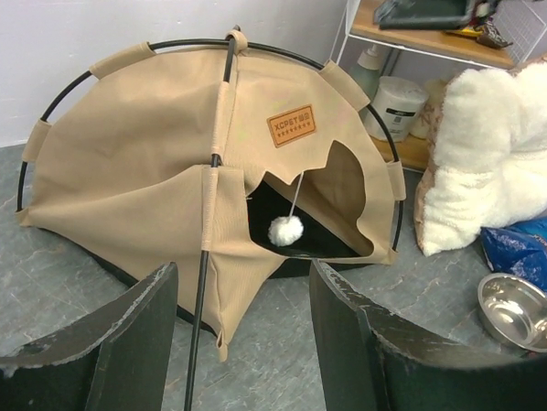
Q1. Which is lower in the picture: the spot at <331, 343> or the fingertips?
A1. the spot at <331, 343>

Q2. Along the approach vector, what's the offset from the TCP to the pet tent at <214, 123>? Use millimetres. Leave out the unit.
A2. 231

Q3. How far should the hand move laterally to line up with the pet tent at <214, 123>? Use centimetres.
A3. left 3.0

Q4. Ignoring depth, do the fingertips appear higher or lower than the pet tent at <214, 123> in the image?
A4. lower

